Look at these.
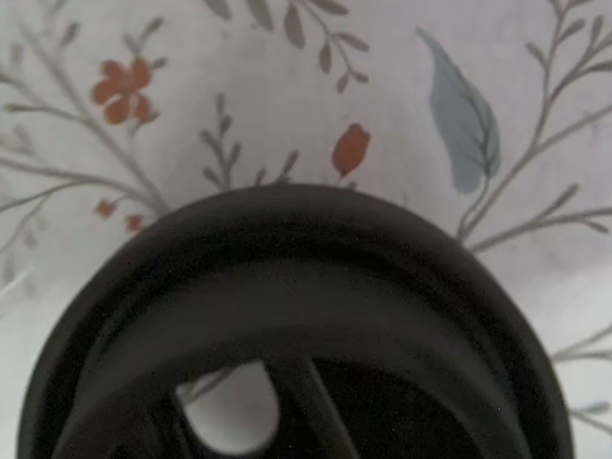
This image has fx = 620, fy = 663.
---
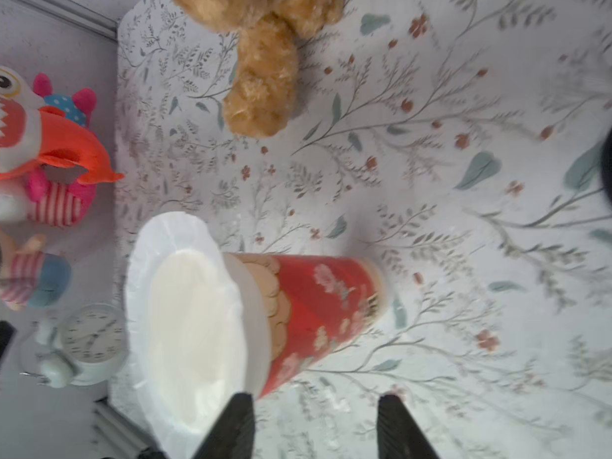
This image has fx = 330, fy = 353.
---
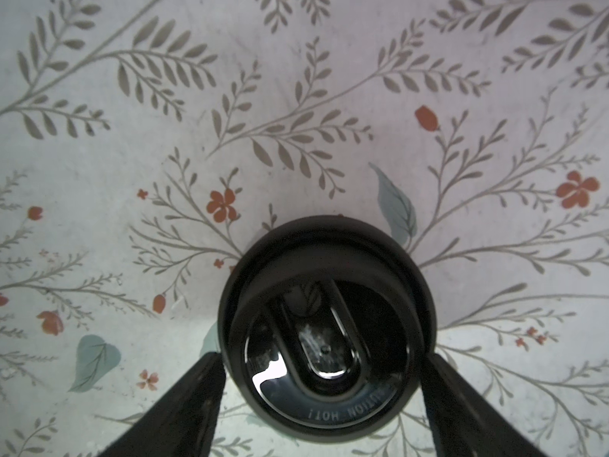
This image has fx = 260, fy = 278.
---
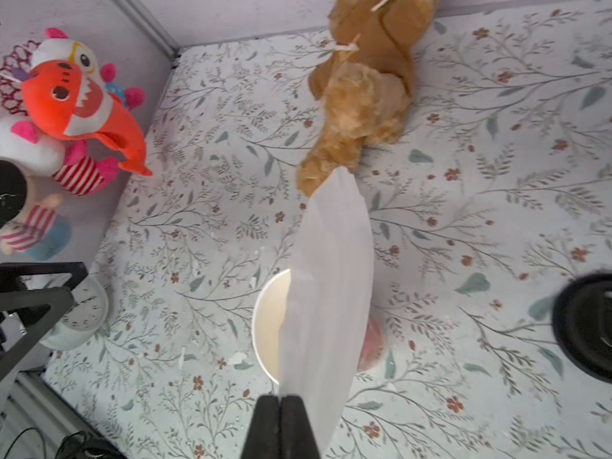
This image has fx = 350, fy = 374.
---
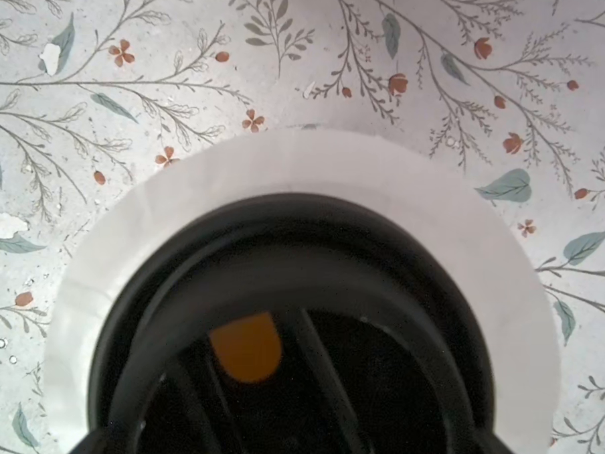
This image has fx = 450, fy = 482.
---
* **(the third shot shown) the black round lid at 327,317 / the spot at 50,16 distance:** 14.7 centimetres
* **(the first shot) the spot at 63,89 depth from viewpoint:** 12.7 centimetres
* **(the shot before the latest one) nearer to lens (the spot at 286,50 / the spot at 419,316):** The spot at 419,316
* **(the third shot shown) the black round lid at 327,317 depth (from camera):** 9.3 centimetres
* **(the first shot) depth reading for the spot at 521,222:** 13.7 centimetres
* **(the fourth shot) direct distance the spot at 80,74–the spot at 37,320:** 43.7 centimetres
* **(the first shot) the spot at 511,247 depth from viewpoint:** 13.8 centimetres
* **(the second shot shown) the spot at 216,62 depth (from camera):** 45.9 centimetres
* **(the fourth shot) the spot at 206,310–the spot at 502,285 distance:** 39.3 centimetres
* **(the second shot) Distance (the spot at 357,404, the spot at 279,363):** 17.5 centimetres
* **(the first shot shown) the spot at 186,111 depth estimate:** 12.9 centimetres
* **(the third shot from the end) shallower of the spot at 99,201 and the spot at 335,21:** The spot at 335,21
